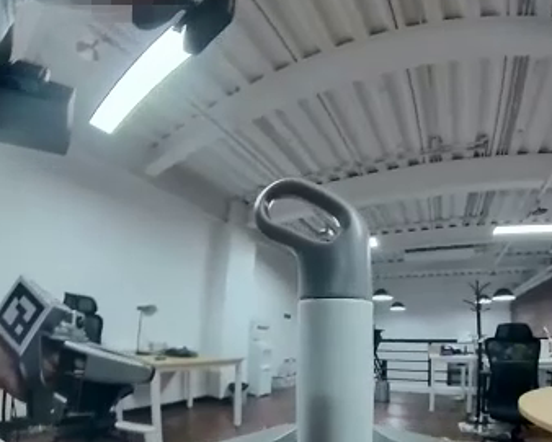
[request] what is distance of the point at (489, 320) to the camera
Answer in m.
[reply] 5.062
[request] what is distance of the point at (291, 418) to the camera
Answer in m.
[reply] 2.833
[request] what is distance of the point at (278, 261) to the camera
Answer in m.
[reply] 6.015
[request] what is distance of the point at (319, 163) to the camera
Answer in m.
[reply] 3.732
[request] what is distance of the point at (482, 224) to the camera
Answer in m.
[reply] 4.184
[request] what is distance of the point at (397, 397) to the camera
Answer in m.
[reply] 3.595
